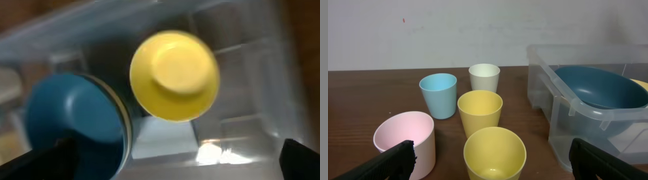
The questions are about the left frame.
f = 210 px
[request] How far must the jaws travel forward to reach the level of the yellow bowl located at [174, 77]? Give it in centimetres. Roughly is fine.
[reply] 22 centimetres.
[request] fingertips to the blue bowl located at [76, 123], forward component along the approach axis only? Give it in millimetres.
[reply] 226 millimetres.
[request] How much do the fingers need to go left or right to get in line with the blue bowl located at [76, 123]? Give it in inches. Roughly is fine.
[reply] 7 inches to the left.
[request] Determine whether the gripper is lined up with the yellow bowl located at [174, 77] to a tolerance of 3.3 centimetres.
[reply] No.
